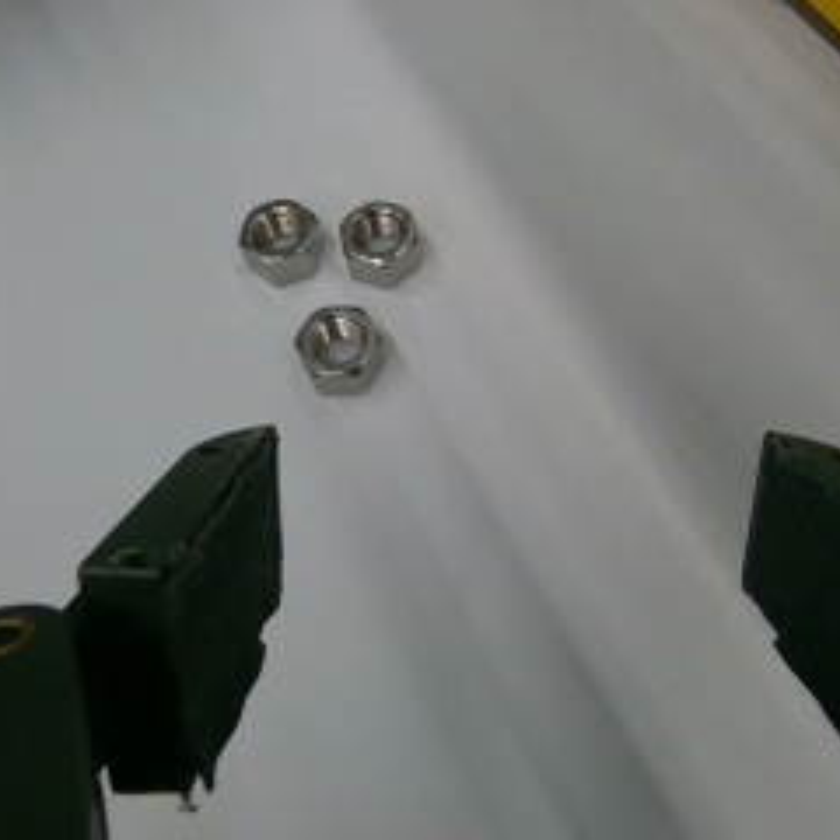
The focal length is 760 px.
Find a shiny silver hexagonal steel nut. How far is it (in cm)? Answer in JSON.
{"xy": [341, 337], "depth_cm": 21.2}
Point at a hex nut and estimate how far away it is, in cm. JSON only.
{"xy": [383, 236], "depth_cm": 22.7}
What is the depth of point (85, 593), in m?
0.067
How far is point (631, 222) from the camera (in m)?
0.224
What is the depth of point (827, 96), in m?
0.240
